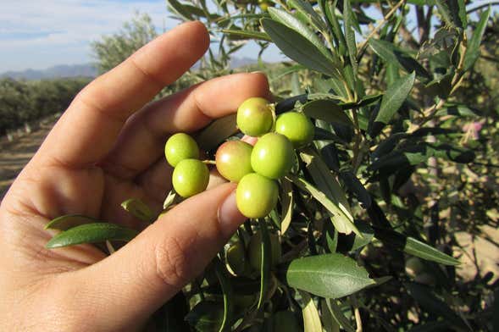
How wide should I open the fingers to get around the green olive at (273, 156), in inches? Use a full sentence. The green olive at (273, 156) is approximately 0.7 in in width.
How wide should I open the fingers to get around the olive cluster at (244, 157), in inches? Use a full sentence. The olive cluster at (244, 157) is approximately 2.5 in in width.
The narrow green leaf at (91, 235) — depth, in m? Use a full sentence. The camera is separated from the narrow green leaf at (91, 235) by 0.203 m.
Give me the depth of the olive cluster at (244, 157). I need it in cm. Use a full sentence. In this image, the depth of the olive cluster at (244, 157) is roughly 22.3 cm.
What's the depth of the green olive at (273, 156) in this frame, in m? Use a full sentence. Relative to the camera, the green olive at (273, 156) sits at a depth of 0.201 m.
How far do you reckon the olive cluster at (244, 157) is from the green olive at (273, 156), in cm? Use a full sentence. A straight line from the olive cluster at (244, 157) to the green olive at (273, 156) would be 2.5 cm long.
